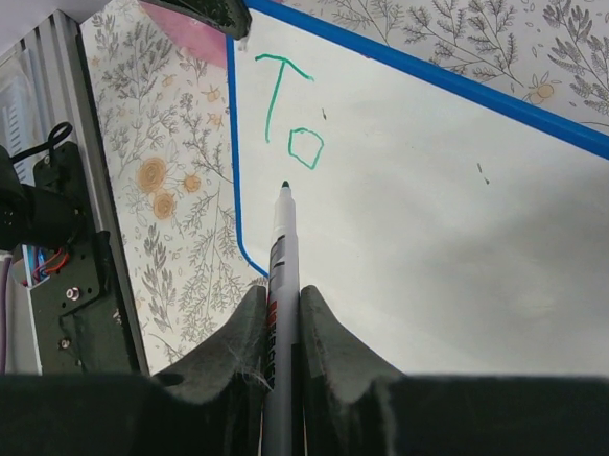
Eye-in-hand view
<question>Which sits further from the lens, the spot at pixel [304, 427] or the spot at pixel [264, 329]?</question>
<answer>spot at pixel [264, 329]</answer>
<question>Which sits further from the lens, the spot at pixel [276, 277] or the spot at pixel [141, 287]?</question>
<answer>spot at pixel [141, 287]</answer>
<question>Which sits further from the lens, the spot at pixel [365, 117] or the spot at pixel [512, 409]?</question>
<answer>spot at pixel [365, 117]</answer>
